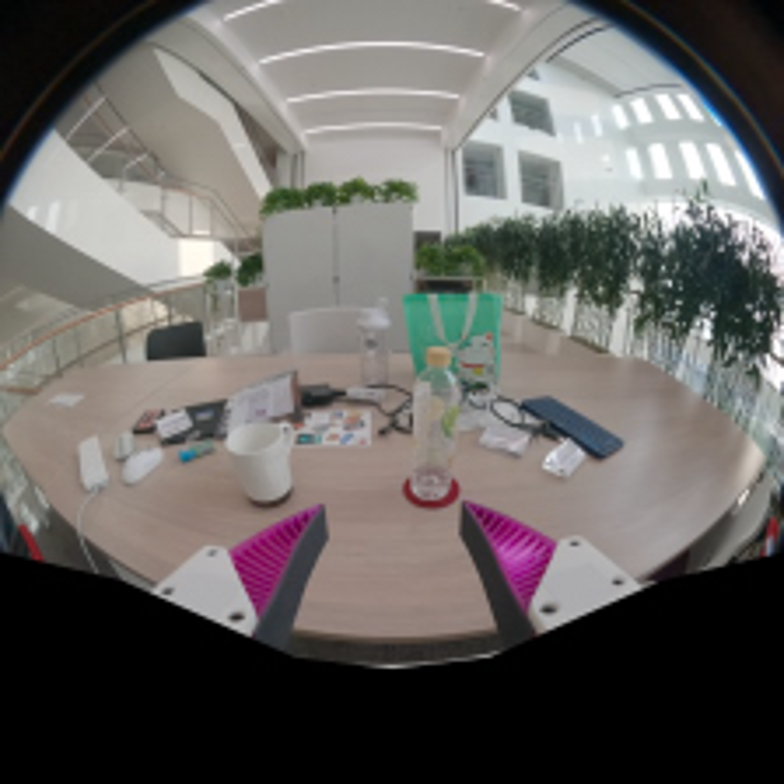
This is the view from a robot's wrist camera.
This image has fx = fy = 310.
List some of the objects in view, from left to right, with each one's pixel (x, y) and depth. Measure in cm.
- black chair: [173, 341], 145.4 cm
- white mug: [260, 453], 37.7 cm
- black power adapter: [309, 393], 74.0 cm
- white chair: [316, 330], 121.3 cm
- sticker sheet: [327, 428], 63.9 cm
- clear plastic bottle: [372, 323], 75.5 cm
- clear plastic bottle: [435, 397], 37.2 cm
- green tote bag: [463, 323], 76.7 cm
- small clear plastic bag: [498, 435], 58.5 cm
- dark blue keyboard: [568, 421], 62.2 cm
- small clear plastic bag: [568, 456], 48.8 cm

